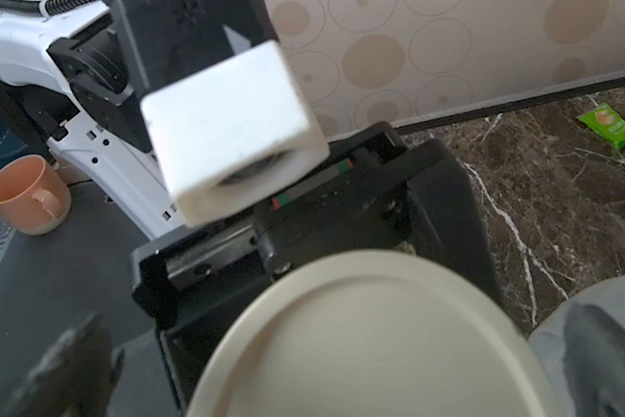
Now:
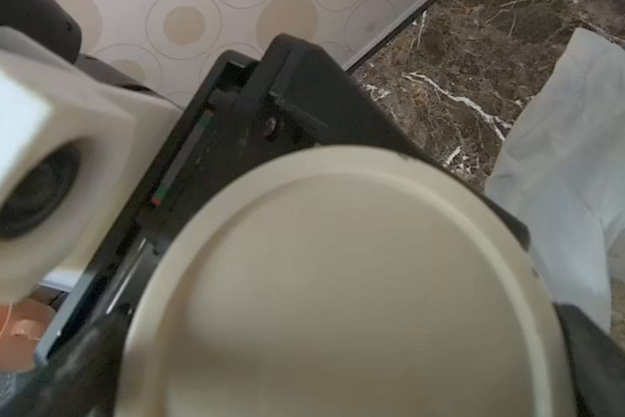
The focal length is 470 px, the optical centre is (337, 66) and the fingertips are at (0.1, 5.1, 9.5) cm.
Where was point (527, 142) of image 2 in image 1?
[585, 318]
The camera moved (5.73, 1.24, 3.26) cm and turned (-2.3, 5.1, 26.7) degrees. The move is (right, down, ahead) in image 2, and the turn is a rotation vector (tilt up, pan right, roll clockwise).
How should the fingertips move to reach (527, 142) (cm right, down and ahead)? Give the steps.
Match in image 1: (585, 318)
Lens distortion: small, but non-square pixels can throw off triangulation
Depth by eye ~ 24.7 cm
Right of the camera ~ 10.0 cm
Down from the camera ~ 3.7 cm
From the fingertips = (right, down, depth) - fingertips = (10.0, 3.7, 24.7) - (0.1, 5.1, 9.5) = (9.9, -1.4, 15.2) cm
Between the fingers? no
